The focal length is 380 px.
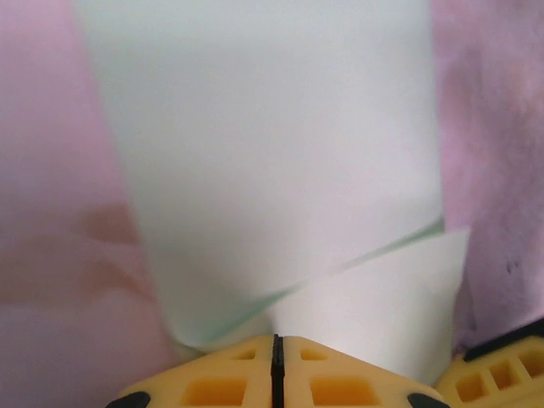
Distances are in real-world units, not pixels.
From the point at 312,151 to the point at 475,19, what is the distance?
3.67 inches

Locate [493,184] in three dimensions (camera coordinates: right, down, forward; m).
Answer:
(0.092, -0.008, 0.157)

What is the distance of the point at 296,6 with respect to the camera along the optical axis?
0.091m

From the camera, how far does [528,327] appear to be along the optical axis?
0.448 feet

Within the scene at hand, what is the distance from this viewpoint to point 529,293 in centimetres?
19.0

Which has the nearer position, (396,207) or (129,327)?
(129,327)

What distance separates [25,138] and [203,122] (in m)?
0.032

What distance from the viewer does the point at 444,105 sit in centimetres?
13.1

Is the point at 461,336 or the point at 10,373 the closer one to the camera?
the point at 10,373

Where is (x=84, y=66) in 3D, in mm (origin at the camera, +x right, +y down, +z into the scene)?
(-32, -24, 66)

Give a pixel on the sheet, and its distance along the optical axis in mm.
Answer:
(262, 145), 89 mm

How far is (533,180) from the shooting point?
180 millimetres

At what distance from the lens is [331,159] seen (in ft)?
0.334

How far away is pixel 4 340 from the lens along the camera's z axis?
2.43 inches

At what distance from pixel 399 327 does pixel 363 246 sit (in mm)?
36

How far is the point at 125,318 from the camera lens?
0.073m

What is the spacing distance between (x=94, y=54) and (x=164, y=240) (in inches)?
1.42

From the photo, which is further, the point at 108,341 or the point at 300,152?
the point at 300,152
